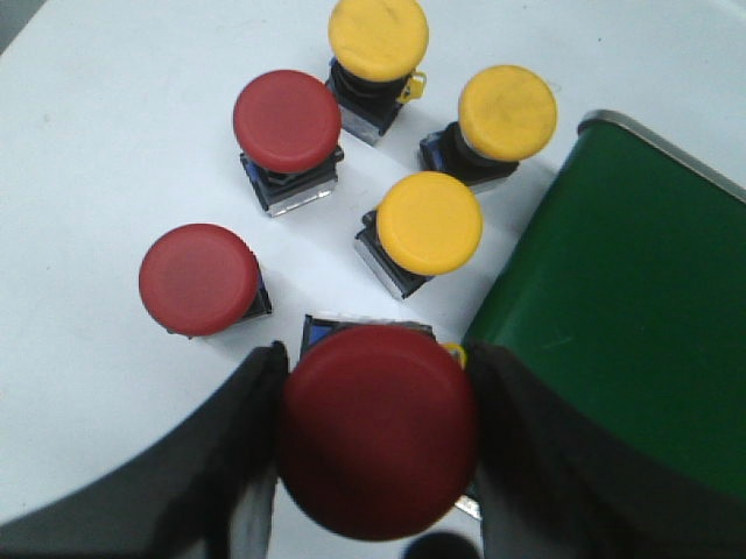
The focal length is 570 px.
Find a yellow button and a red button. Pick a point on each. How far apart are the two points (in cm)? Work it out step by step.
Yellow button: pixel (428, 220), depth ≈ 20.3 cm
Red button: pixel (286, 113), depth ≈ 20.3 cm
Difference across the image ≈ 6.3 cm
Depth difference = 20.3 - 20.3 = 0.0 cm
Straight-line distance = sqrt(difference across the image^2 + depth difference^2) = sqrt(6.3^2 + 0.0^2) = 6.3 cm
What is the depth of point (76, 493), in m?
0.07
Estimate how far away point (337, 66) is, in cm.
24.5
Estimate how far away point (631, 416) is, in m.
0.21
